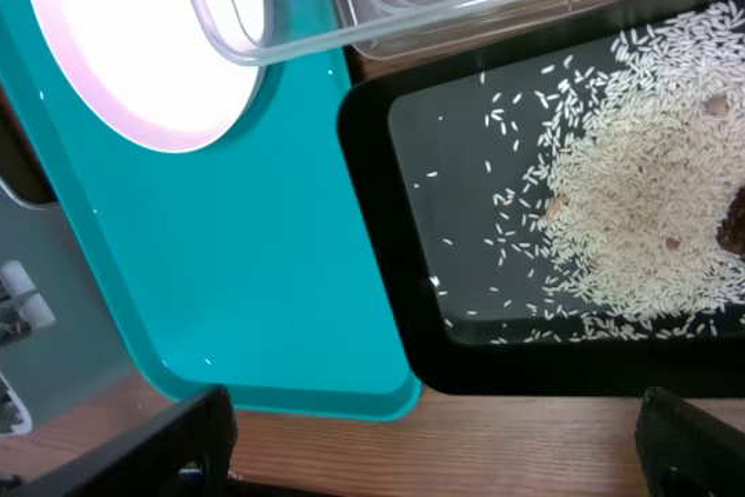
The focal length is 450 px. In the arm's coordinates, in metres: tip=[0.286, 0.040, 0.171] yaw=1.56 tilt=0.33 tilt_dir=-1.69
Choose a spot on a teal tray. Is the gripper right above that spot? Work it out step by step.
Teal tray: pixel (221, 232)
Going straight down, the gripper lands at: (537, 194)
Error right in the image: about -0.237 m
Error up in the image: about -0.055 m
Image right, in the arm's axes = (cos(yaw), sin(yaw)) = (cos(1.56), sin(1.56)) = (0.011, 1.000)
Image up, in the arm's axes = (-sin(yaw), cos(yaw)) = (-1.000, 0.011)
Move = error right * image right + error up * image up = -0.237 * (0.011, 1.000) + (-0.055) * (-1.000, 0.011) = (0.052, -0.238) m
Goal = tip + move = (0.286, 0.040) + (0.052, -0.238) = (0.338, -0.198) m
Length of the move = sqrt(0.052^2 + (-0.238)^2) = 0.244 m
Lined up (within 0.02 m)? 0.244 >= 0.02, so no
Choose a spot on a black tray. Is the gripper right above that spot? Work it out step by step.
Black tray: pixel (411, 115)
Going straight down, the gripper lands at: (537, 194)
Error right in the image: about -0.075 m
Error up in the image: about 0.039 m
Image right, in the arm's axes = (cos(yaw), sin(yaw)) = (cos(1.56), sin(1.56)) = (0.011, 1.000)
Image up, in the arm's axes = (-sin(yaw), cos(yaw)) = (-1.000, 0.011)
Move = error right * image right + error up * image up = -0.075 * (0.011, 1.000) + 0.039 * (-1.000, 0.011) = (-0.040, -0.075) m
Goal = tip + move = (0.286, 0.040) + (-0.040, -0.075) = (0.246, -0.035) m
Length of the move = sqrt((-0.040)^2 + (-0.075)^2) = 0.085 m
Lined up (within 0.02 m)? 0.085 >= 0.02, so no
